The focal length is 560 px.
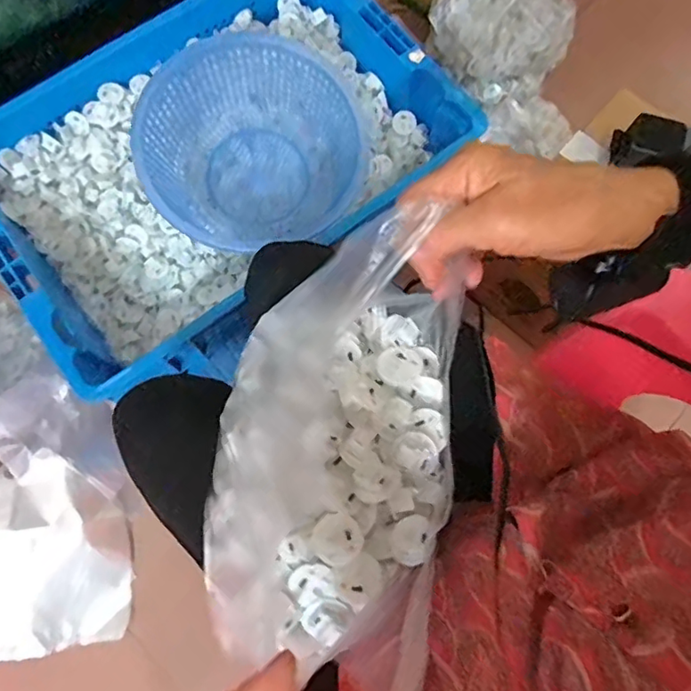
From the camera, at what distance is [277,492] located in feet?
1.235

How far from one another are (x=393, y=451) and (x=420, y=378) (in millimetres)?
55

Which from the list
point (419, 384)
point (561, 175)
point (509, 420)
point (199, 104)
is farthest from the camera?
point (199, 104)

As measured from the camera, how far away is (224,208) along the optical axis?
759mm

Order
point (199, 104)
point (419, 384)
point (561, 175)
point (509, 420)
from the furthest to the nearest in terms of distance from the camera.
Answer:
point (199, 104) > point (509, 420) > point (419, 384) > point (561, 175)

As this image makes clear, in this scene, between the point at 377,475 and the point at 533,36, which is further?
the point at 533,36

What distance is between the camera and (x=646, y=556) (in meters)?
0.313

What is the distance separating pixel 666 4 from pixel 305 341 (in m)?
1.208

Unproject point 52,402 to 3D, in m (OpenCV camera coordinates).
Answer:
(-0.414, 0.080, 0.787)

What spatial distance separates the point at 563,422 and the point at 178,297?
521 millimetres

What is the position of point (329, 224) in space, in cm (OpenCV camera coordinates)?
(-2.3, -16.6, 76.6)

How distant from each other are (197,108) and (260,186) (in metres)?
0.128

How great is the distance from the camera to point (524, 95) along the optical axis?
96.7 cm

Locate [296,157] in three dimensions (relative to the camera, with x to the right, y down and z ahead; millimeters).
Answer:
(-67, -261, 771)

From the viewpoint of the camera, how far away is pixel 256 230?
29.97 inches

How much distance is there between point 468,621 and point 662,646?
13.6 cm

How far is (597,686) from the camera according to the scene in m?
0.290

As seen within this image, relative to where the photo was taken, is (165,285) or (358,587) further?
(165,285)

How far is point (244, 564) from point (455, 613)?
154 mm

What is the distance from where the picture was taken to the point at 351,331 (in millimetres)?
431

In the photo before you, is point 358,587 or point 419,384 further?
point 419,384

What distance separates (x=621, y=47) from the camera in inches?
49.18

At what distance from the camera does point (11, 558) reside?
2.469ft
